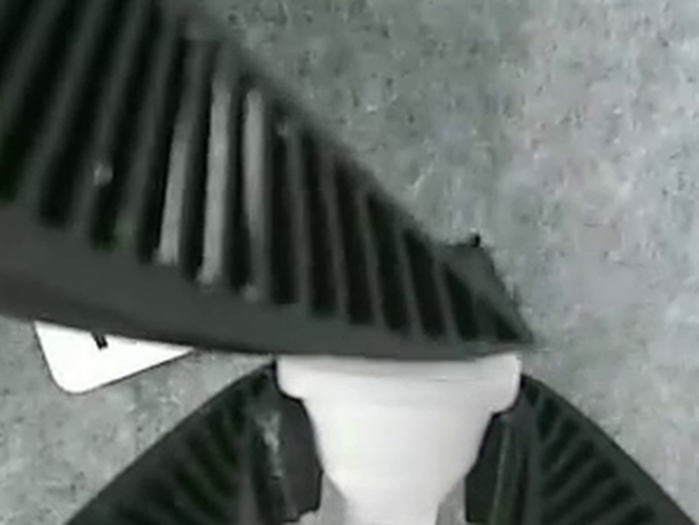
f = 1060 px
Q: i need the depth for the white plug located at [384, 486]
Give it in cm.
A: It's roughly 11.7 cm from the lens.
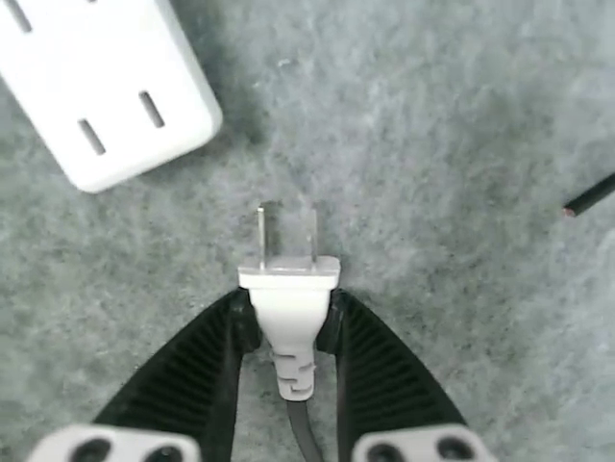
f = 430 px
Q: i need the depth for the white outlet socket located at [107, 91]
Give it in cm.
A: It's roughly 7.3 cm from the lens.
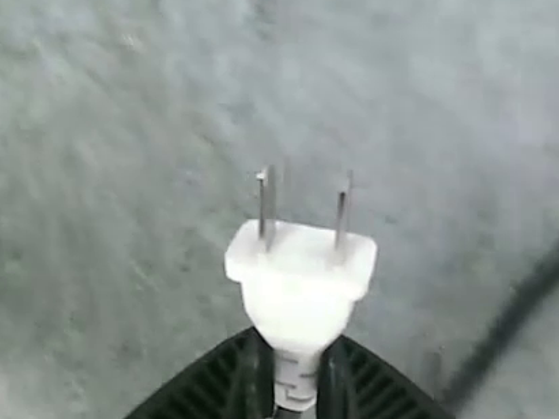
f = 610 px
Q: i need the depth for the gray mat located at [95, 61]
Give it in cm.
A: It's roughly 19.4 cm from the lens.
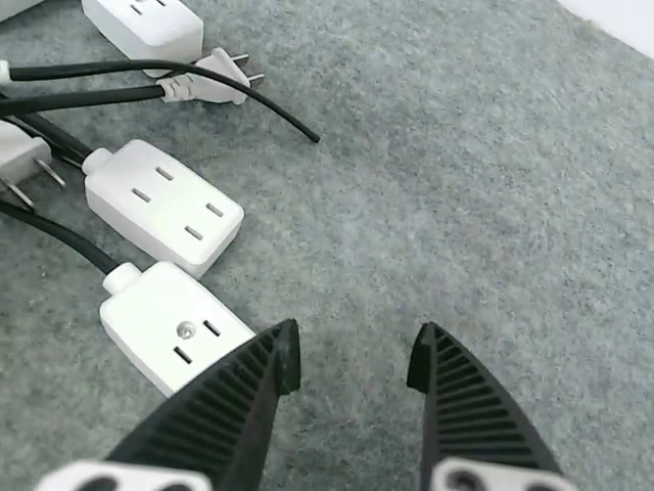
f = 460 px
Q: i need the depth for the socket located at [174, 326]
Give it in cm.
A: It's roughly 15.0 cm from the lens.
